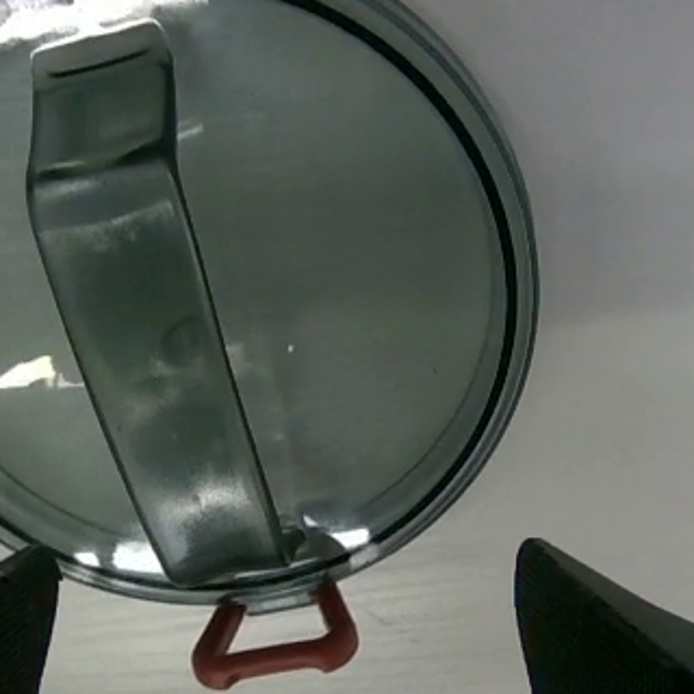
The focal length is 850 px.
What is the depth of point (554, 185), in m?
0.173
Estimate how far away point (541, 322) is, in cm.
18.7
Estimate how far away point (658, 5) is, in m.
0.156
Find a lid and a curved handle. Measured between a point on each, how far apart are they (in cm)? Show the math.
Lid: pixel (189, 243), depth ≈ 13.1 cm
Curved handle: pixel (111, 224), depth ≈ 12.9 cm
Gap across the image ≈ 1.2 cm
Depth gap = 13.1 − 12.9 = 0.2 cm
Distance = √(gap across the image² + depth gap²) = √(1.2² + 0.2²) = 1.2 cm
